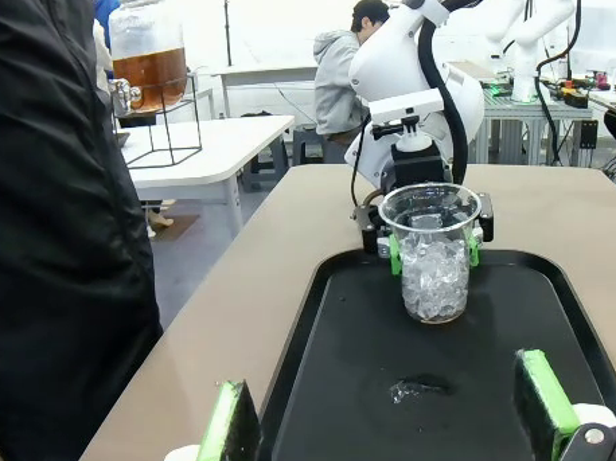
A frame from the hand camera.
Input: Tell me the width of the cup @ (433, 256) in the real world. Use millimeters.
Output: approximately 84 millimeters
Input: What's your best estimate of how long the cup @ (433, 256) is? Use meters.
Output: approximately 0.130 meters
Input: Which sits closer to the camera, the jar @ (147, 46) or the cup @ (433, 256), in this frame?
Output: the cup
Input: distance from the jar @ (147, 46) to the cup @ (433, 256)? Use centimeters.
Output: approximately 77.6 centimeters
